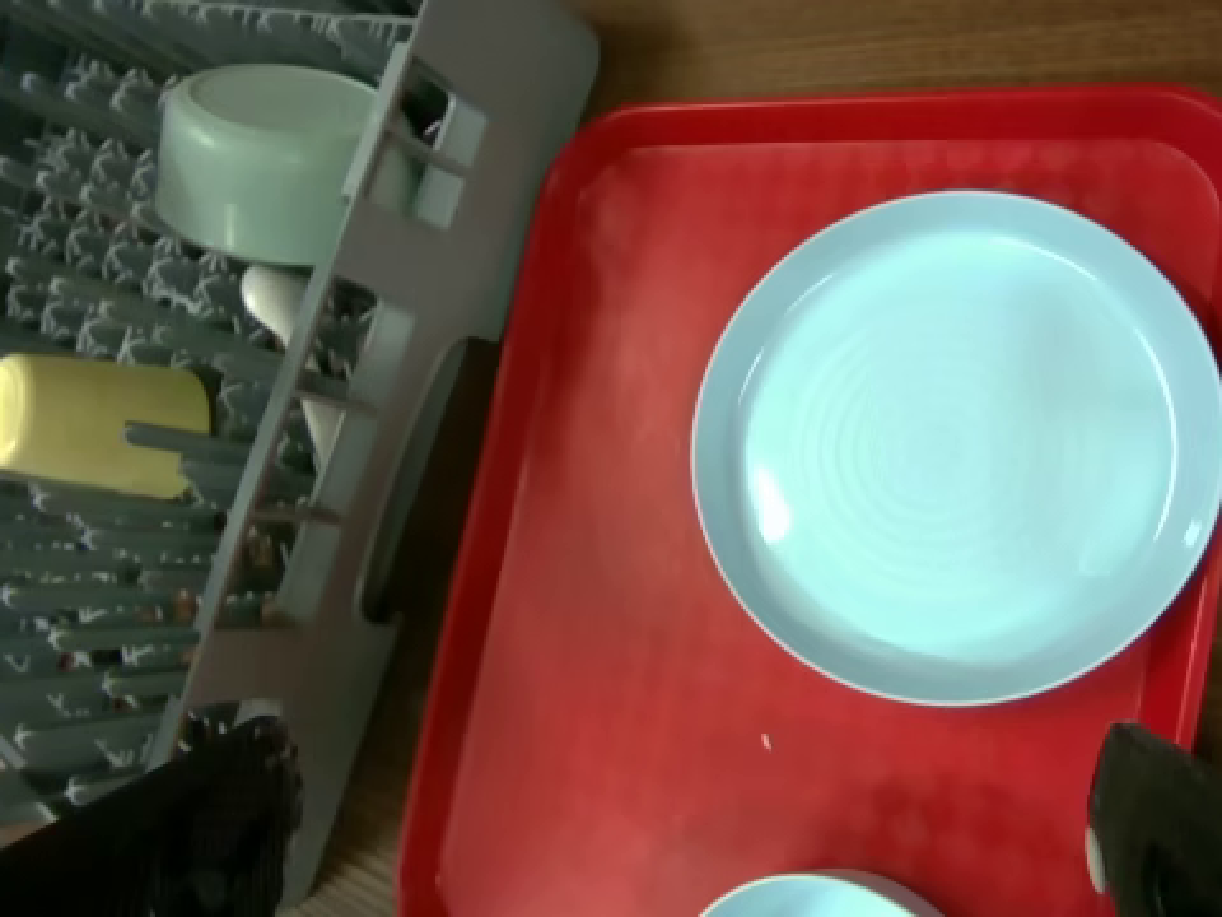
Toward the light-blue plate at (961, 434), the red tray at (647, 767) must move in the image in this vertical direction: up.
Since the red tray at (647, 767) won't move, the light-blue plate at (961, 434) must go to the left in the image to meet it.
